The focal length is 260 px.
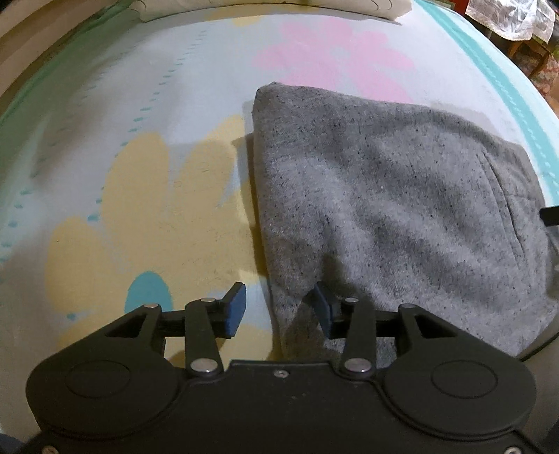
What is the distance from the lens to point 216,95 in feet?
0.78

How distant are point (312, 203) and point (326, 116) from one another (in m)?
0.07

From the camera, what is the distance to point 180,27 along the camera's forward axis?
365 mm

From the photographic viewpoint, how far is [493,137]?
0.20 meters

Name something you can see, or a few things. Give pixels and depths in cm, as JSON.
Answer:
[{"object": "bed sheet", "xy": [122, 132], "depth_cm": 21.5}]

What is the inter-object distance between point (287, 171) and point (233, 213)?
4.7 cm

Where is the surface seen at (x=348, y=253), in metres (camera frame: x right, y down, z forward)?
(0.040, 0.010, 0.153)

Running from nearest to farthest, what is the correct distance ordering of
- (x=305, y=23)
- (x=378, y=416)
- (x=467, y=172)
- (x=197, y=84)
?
1. (x=378, y=416)
2. (x=467, y=172)
3. (x=197, y=84)
4. (x=305, y=23)

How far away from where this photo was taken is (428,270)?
5.84 inches

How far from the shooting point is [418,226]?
0.16 metres

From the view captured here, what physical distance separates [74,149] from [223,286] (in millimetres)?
228

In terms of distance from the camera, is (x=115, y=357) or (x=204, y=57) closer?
(x=115, y=357)

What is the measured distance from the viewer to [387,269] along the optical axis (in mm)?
151

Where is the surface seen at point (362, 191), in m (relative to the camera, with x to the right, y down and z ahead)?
(0.055, -0.030, 0.173)

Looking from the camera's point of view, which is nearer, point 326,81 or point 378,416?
point 378,416

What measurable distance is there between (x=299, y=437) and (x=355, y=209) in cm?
14.6

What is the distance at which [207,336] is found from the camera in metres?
0.08

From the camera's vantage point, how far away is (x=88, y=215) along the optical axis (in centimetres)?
17.4
